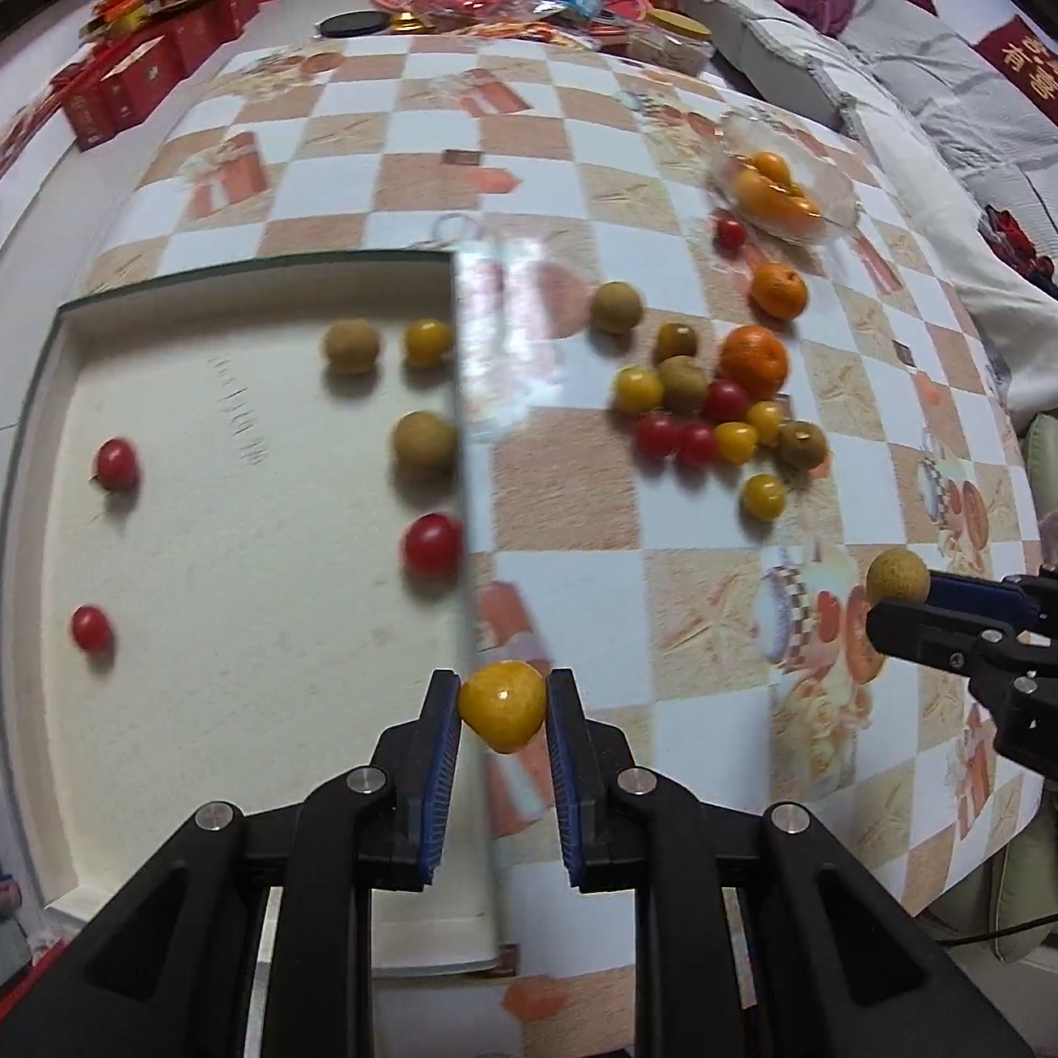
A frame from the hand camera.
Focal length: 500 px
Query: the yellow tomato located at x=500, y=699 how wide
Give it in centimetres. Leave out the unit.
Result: 2.0
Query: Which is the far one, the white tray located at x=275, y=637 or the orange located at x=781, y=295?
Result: orange
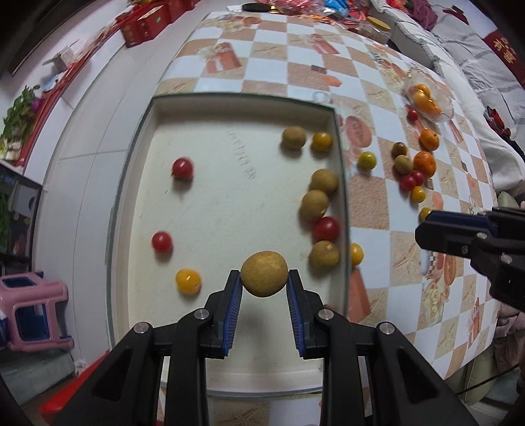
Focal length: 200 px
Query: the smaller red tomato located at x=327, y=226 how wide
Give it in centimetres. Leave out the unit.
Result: 2.4
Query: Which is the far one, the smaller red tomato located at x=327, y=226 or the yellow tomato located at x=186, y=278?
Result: smaller red tomato
